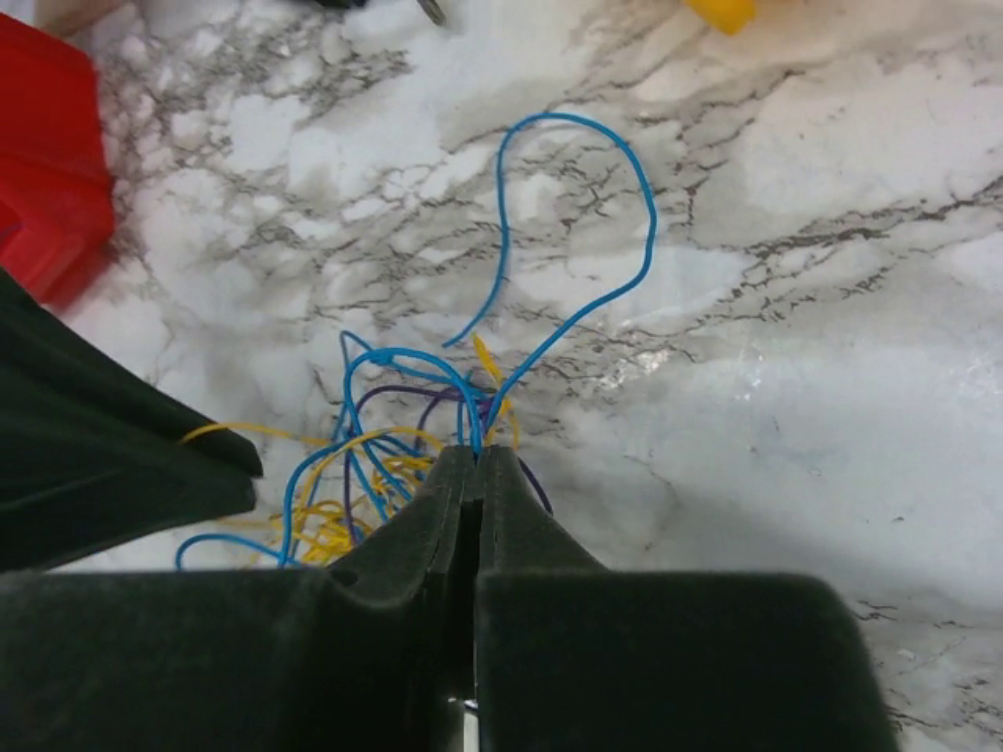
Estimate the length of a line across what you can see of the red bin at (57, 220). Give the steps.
Physical size ≈ 16.9 cm
Edge pixels: (57, 39), (57, 306)
Size in pixels = 306 - 39 = 267 px
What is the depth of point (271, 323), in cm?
28.5
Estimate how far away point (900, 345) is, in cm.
15.2
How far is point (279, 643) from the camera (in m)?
0.031
